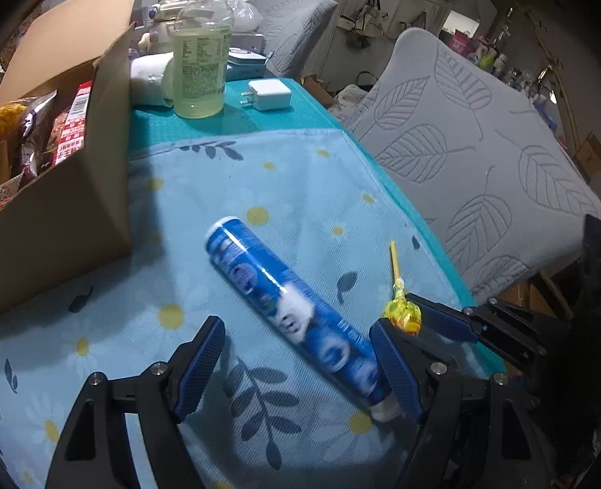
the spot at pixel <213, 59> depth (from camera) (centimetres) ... 17.6
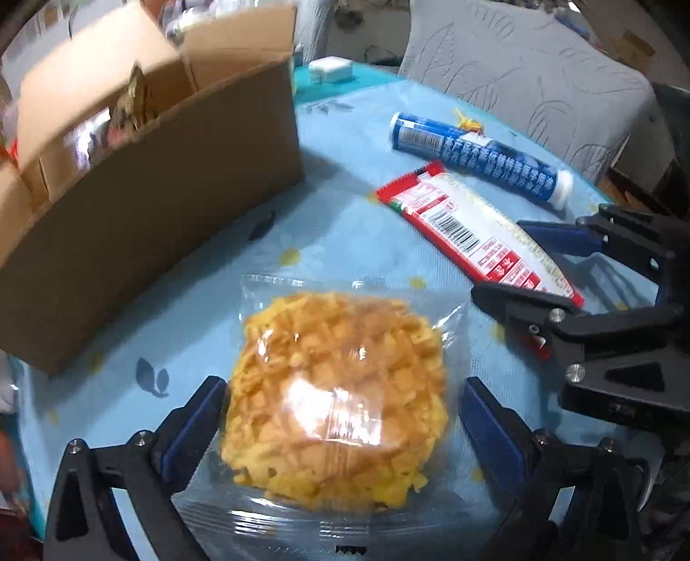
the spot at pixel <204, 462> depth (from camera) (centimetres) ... 8.9
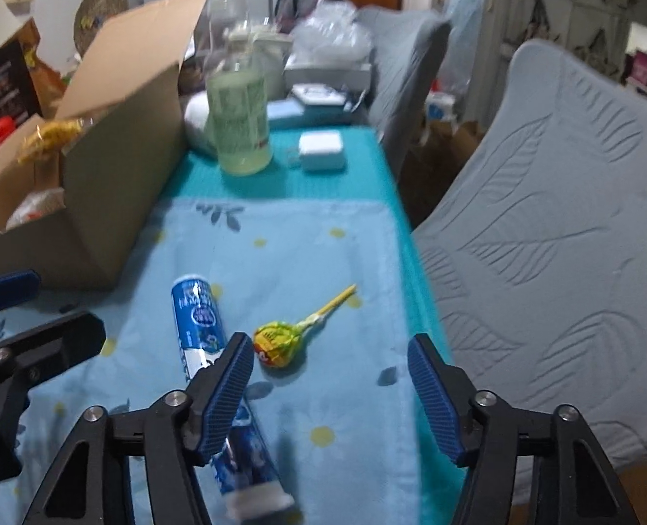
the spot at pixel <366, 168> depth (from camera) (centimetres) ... 31.6
